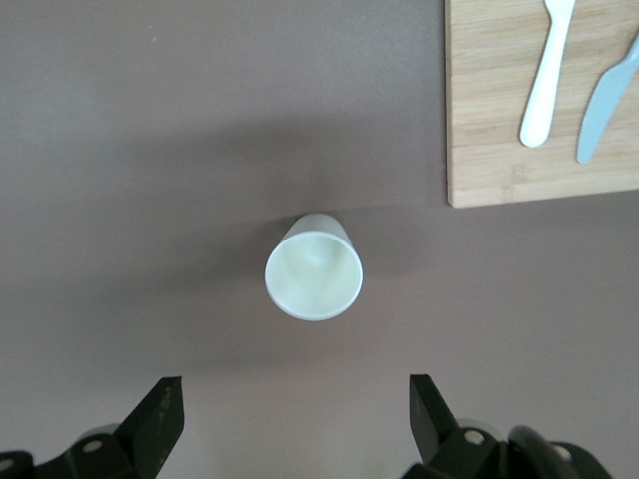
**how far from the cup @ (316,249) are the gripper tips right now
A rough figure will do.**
22 centimeters.

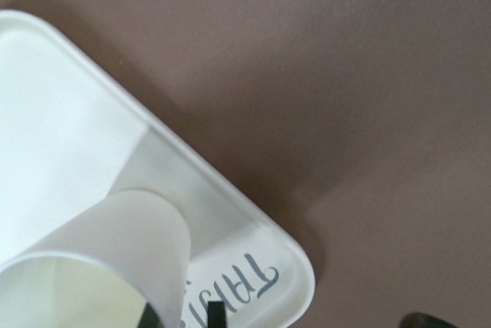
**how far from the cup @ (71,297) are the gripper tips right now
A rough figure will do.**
7 centimeters.

